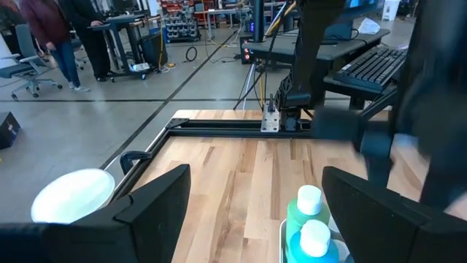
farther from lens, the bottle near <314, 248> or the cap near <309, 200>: The cap
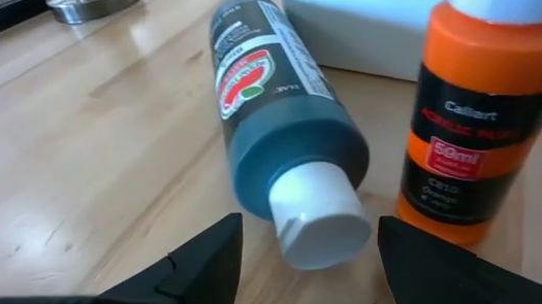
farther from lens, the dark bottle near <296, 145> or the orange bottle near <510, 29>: The dark bottle
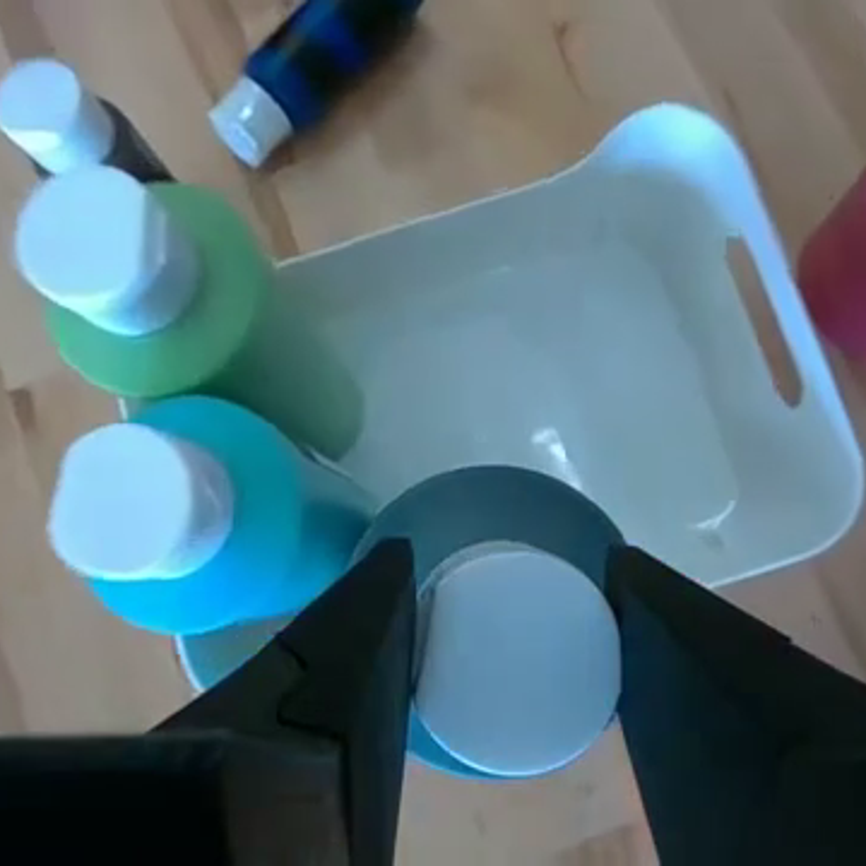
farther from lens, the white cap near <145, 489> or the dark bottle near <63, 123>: The dark bottle
